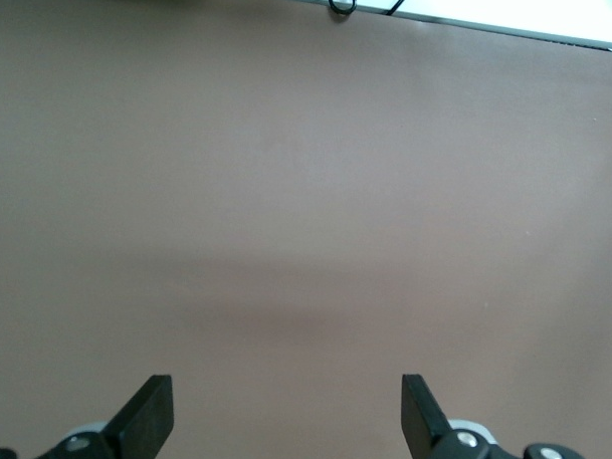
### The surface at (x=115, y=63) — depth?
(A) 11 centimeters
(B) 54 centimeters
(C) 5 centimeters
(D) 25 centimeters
B

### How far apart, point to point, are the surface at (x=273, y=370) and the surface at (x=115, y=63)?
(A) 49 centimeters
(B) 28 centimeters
A

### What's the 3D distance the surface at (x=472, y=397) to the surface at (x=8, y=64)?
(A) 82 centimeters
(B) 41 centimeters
A

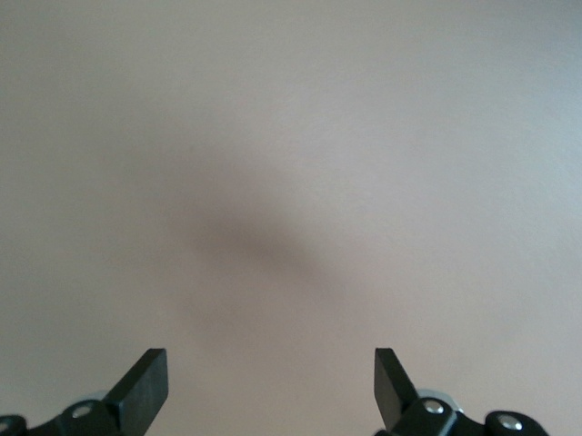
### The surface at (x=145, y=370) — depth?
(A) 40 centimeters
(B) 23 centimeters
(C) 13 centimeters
C

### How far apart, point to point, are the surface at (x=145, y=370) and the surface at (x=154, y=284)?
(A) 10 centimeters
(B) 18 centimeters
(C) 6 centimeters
B

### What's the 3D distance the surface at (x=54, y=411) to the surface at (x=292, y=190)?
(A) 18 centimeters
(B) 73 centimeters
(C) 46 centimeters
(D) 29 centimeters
D

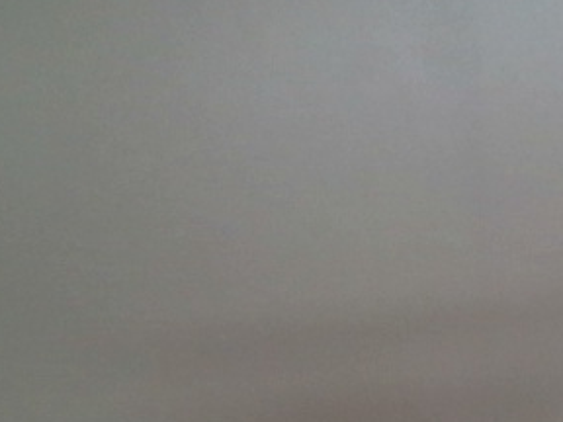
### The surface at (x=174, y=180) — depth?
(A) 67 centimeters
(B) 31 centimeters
A

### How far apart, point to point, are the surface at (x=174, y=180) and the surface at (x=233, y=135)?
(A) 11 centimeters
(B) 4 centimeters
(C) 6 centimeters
C

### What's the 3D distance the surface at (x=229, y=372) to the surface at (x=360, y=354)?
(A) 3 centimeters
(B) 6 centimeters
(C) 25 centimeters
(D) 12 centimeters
D

